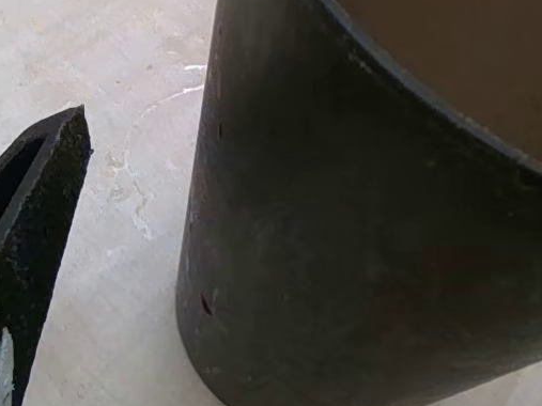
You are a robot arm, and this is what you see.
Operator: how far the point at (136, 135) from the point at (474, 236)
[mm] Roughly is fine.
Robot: The distance from the point at (136, 135) to the point at (474, 236) is 132 mm.
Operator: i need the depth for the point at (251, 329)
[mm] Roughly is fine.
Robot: The camera is separated from the point at (251, 329) by 114 mm.
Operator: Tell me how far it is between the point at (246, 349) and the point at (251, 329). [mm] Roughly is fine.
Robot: A string stretched from the point at (246, 349) to the point at (251, 329) would measure 9 mm.
